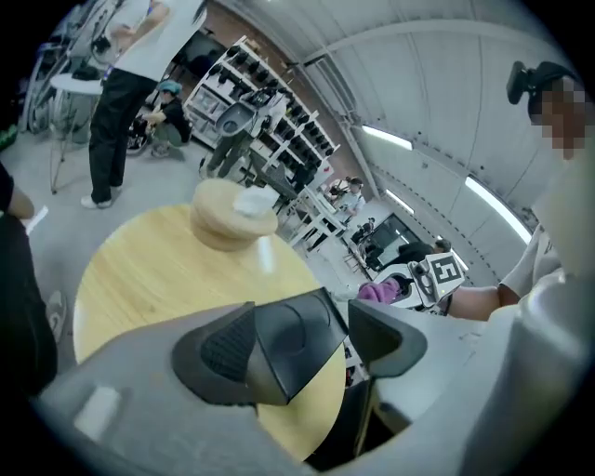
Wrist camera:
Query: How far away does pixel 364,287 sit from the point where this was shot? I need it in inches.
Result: The camera is 9.3 inches from pixel 364,287.
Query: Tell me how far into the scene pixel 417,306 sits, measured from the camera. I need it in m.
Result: 0.204 meters from the camera.
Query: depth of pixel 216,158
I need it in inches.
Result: About 66.2 inches from the camera.
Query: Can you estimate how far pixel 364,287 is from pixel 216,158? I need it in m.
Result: approx 2.277 meters
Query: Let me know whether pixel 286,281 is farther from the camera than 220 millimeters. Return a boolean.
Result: true
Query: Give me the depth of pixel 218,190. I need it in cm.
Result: Looks like 26.8 centimeters.
